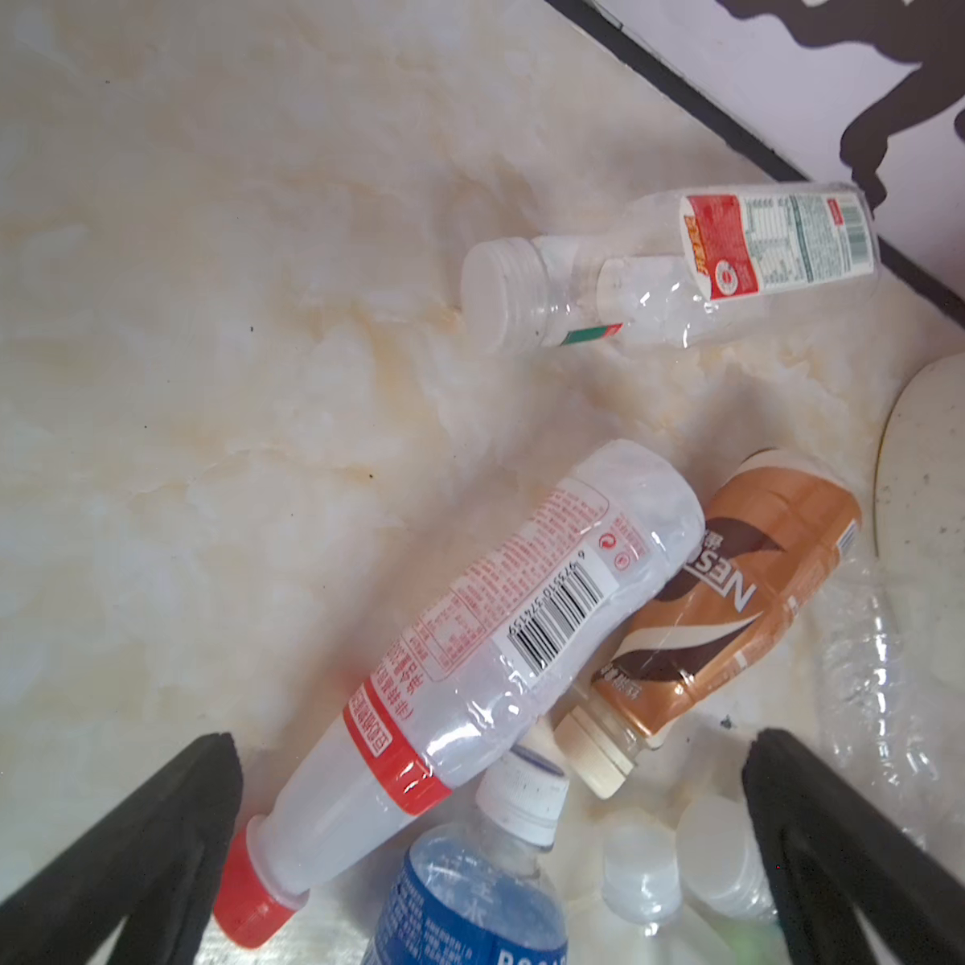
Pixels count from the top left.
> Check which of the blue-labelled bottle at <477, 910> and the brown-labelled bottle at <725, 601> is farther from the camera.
brown-labelled bottle
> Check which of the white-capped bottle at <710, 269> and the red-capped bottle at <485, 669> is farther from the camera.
white-capped bottle
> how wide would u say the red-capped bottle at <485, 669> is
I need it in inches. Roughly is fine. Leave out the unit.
2
